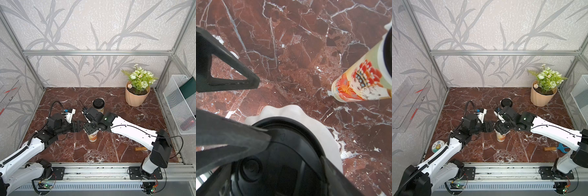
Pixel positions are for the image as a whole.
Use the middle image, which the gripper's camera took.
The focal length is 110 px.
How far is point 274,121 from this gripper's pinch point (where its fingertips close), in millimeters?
32

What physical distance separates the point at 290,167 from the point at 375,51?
0.164 metres

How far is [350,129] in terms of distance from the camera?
29.2cm

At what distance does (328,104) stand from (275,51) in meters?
0.191

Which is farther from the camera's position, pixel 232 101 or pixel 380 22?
pixel 380 22

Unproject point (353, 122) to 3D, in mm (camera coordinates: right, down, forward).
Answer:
(141, 56, 295)

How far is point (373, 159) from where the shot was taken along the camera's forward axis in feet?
0.944

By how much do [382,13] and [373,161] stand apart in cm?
36.3

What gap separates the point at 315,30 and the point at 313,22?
0.023m

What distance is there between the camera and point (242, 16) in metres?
0.306

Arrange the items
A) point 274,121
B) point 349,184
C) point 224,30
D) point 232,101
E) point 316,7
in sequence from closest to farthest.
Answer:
point 349,184, point 274,121, point 232,101, point 224,30, point 316,7

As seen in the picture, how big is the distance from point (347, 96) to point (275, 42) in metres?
0.222

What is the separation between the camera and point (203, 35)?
0.095 metres

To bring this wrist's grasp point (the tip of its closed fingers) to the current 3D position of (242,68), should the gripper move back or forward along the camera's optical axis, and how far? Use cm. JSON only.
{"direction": "forward", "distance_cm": 2.9}

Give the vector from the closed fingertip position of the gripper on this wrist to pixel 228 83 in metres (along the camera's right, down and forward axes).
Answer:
(-0.069, -0.069, 0.037)

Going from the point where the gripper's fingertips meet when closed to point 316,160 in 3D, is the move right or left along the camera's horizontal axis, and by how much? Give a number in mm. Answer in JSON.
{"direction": "right", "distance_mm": 32}

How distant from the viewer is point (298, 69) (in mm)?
300

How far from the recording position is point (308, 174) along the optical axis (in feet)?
0.282

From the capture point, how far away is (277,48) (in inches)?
11.91

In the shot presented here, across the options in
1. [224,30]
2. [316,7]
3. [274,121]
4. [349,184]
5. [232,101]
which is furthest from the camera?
[316,7]

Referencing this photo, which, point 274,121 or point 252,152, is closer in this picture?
point 252,152

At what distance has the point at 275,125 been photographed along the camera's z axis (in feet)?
0.325

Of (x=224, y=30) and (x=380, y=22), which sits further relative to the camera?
(x=380, y=22)

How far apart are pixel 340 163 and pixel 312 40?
288 millimetres

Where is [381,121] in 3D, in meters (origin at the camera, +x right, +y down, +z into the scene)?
(0.206, 0.052, 0.303)

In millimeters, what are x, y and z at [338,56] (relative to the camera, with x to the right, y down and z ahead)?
(114, -103, 317)

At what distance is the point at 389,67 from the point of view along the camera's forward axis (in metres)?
0.133
